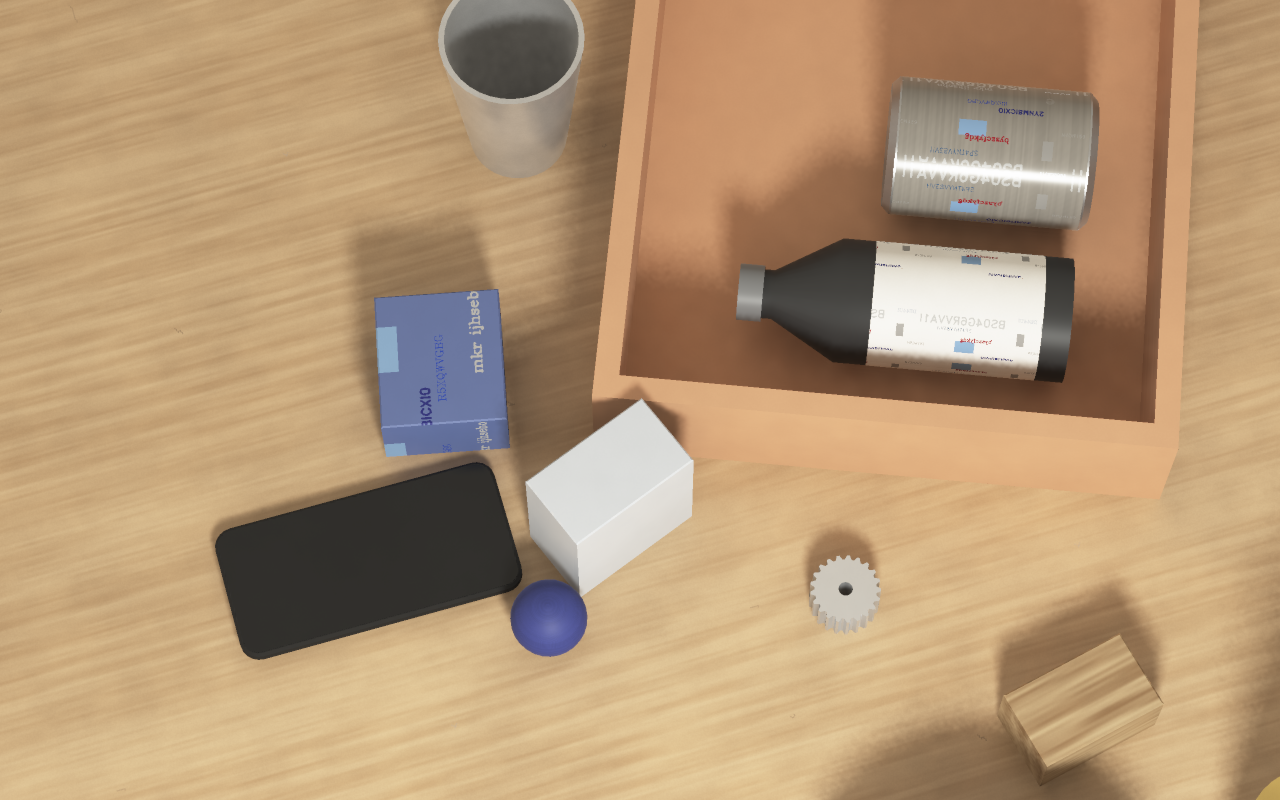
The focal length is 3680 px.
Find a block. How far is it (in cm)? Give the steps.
Location: (1079, 709)
Endpoints: (1014, 744), (1145, 674)
Apparent size = √((1145 − 1014)² + (744 − 674)²) = 149 px
Actual size ≈ 7.5 cm
Depth = focal length × actual size / apparent size = 3680 × 7.5 / 149 = 185.2 cm
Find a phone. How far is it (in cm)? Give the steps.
Location: (368, 560)
Endpoints: (228, 598), (508, 522)
Apparent size = √((508 − 228)² + (598 − 522)²) = 290 px
Actual size ≈ 15.1 cm
Depth = focal length × actual size / apparent size = 3680 × 15.1 / 290 = 191.6 cm
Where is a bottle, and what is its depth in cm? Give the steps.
Location: (922, 307)
Endpoints: (738, 291), (1071, 321)
Apparent size = √((1071 − 738)² + (321 − 291)²) = 334 px
Actual size ≈ 17.5 cm
Depth = focal length × actual size / apparent size = 3680 × 17.5 / 334 = 192.8 cm
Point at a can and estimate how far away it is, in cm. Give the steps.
Location: (990, 153)
Endpoints: (885, 144), (1096, 162)
Apparent size = √((1096 − 885)² + (162 − 144)²) = 212 px
Actual size ≈ 11.1 cm
Depth = focal length × actual size / apparent size = 3680 × 11.1 / 212 = 192.7 cm
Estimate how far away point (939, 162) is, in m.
1.936
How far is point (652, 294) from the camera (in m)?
1.981
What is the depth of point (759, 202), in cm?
200.1
